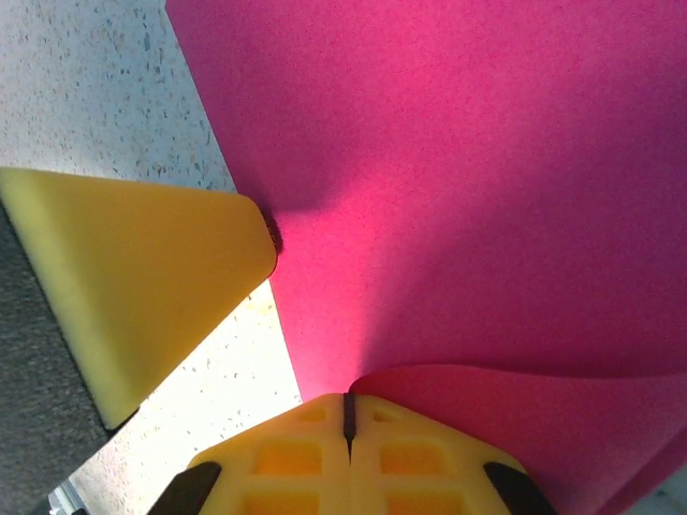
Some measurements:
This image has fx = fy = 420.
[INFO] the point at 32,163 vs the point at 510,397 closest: The point at 510,397.
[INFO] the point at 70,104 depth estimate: 19 cm.
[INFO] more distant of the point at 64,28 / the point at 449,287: The point at 64,28.
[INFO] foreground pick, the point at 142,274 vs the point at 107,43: The point at 142,274.
